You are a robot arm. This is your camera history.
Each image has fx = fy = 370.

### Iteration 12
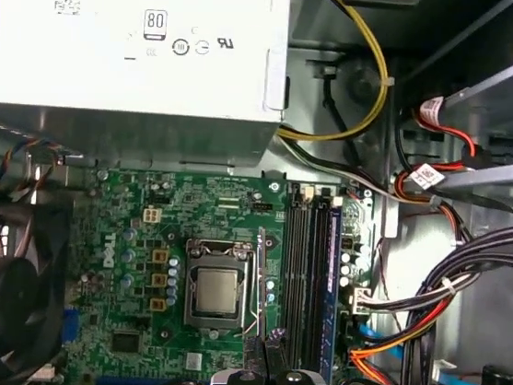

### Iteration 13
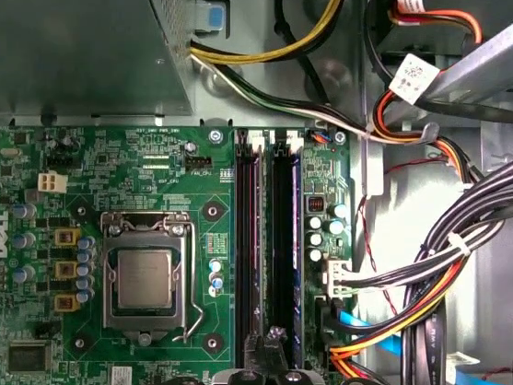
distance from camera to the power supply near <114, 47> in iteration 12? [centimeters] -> 13.9 cm
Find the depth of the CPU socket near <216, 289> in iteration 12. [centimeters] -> 27.5 cm
